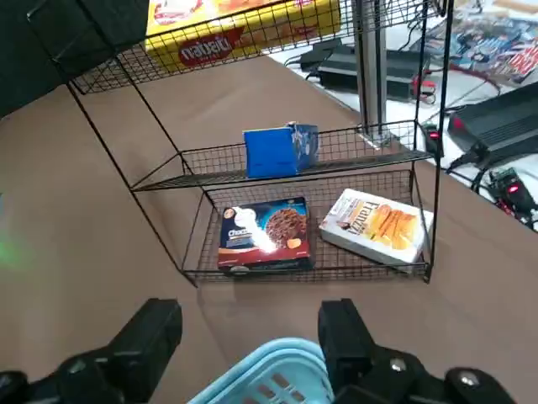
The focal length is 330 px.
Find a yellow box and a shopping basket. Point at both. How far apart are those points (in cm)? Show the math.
Yellow box: at (191, 33), depth ≈ 31.3 cm
Shopping basket: at (284, 370), depth ≈ 33.8 cm
Difference in the image plane ≈ 35.1 cm
Depth difference = 33.8 - 31.3 = 2.5 cm
Distance = √(difference in the image plane² + depth difference²) = √(35.1² + 2.5²) = 35.2 cm
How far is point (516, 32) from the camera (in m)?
0.769
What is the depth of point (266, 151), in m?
0.360
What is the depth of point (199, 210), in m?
0.719
